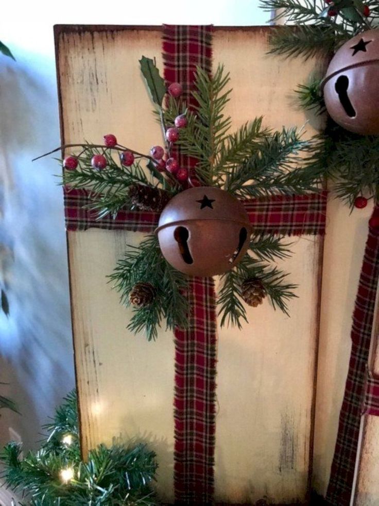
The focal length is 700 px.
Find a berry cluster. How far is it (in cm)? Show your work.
Pixel: (155, 150)
Endpoints: (65, 168), (186, 126)
Apparent size = √((186 − 65)² + (168 − 126)²) = 128 px
Actual size ≈ 12.7 cm
Distance from the camera = focal length × actual size ÷ apparent size = 700 × 12.7 ÷ 128 = 69.5 cm
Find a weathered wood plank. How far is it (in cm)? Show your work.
Pixel: (244, 356)
Endpoints: (136, 31), (237, 500)
Apparent size = √((237 − 136)² + (500 − 31)²) = 480 px
Actual size ≈ 55.5 cm
Distance from the camera = focal length × actual size ÷ apparent size = 700 × 55.5 ÷ 480 = 80.9 cm
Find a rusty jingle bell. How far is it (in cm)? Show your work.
Pixel: (203, 231)
Endpoints: (159, 240), (248, 222)
Apparent size = √((248 − 159)² + (240 − 222)²) = 91 px
Actual size ≈ 8.5 cm
Distance from the camera = focal length × actual size ÷ apparent size = 700 × 8.5 ÷ 91 = 65.4 cm
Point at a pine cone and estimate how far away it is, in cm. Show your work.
Pixel: (148, 197)
Endpoints: (128, 193), (167, 201)
Apparent size = √((167 − 128)² + (201 − 193)²) = 40 px
Actual size ≈ 3.9 cm
Distance from the camera = focal length × actual size ÷ apparent size = 700 × 3.9 ÷ 40 = 68.2 cm
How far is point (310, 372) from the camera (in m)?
0.810
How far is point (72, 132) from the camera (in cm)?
75.6
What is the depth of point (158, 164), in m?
0.711
